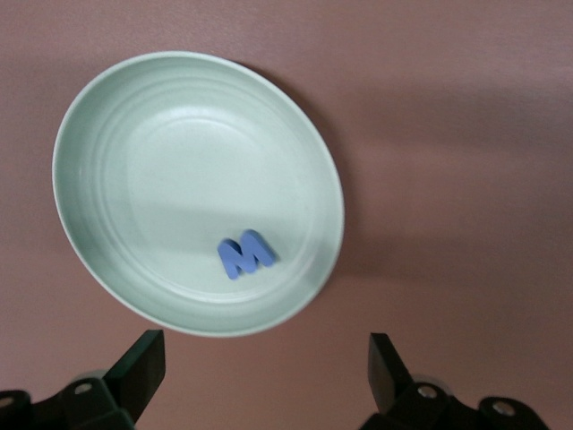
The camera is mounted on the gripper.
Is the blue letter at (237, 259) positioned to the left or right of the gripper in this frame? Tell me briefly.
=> Left, no doubt.
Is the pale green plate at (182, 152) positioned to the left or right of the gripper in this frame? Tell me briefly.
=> Left, no doubt.
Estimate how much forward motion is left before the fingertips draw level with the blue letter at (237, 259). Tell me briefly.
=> I'd say 9.3 centimeters.
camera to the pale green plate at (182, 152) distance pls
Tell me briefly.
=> I'd say 24.0 centimeters.
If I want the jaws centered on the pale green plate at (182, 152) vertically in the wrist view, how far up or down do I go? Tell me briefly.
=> Approximately 10.1 centimeters up.
